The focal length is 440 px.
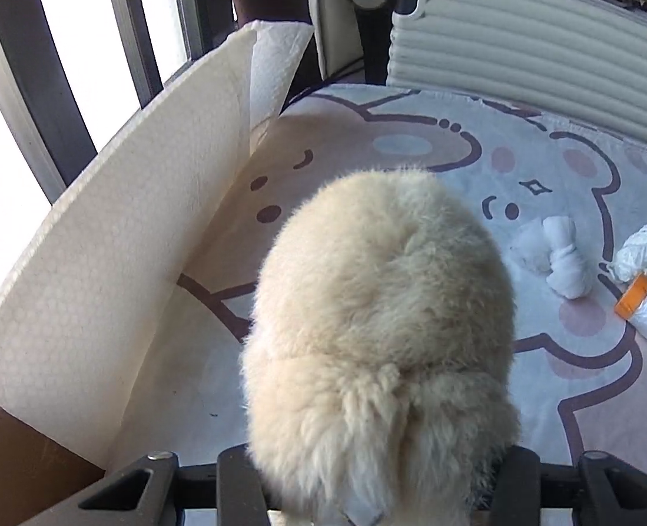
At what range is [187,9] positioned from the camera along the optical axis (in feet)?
1.410

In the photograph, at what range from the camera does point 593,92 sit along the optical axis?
0.462 metres

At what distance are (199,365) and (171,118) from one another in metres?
0.195

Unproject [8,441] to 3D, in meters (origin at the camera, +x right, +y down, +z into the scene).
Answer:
(-0.198, 0.098, 0.202)

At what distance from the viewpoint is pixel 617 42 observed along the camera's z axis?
0.394 meters

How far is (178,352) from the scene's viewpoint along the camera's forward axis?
341 millimetres

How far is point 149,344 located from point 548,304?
0.341 m

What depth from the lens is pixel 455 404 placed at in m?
0.083

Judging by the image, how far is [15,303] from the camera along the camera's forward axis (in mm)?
205

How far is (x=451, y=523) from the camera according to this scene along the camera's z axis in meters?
0.080

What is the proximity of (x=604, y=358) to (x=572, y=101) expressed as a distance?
0.363 meters

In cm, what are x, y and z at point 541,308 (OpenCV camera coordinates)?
(18.3, 3.5, 33.7)

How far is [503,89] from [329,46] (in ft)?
0.761

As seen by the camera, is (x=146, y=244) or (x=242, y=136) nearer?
(x=146, y=244)

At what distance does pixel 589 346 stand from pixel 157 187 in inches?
14.48

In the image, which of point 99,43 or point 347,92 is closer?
point 99,43

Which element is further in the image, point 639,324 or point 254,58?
point 254,58

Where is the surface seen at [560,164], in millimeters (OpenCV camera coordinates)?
(276, -127, 463)

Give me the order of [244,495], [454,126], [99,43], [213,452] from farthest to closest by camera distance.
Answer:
1. [454,126]
2. [99,43]
3. [213,452]
4. [244,495]

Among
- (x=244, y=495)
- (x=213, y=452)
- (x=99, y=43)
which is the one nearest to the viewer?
(x=244, y=495)

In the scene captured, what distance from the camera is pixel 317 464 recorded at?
0.267ft

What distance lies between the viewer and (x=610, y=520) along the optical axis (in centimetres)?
5.5

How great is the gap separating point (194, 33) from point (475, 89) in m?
0.364
